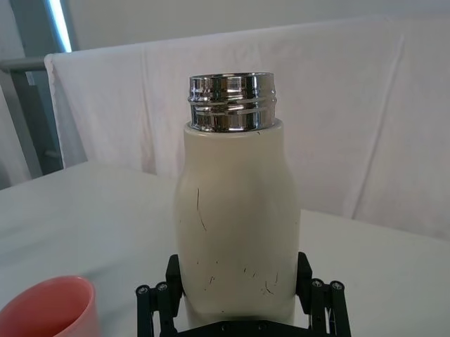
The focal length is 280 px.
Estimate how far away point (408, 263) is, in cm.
35.5
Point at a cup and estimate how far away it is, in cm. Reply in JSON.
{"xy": [57, 308], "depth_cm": 23.8}
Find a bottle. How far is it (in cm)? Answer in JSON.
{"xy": [236, 212], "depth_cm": 11.9}
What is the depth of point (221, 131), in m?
0.115
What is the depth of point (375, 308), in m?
0.292
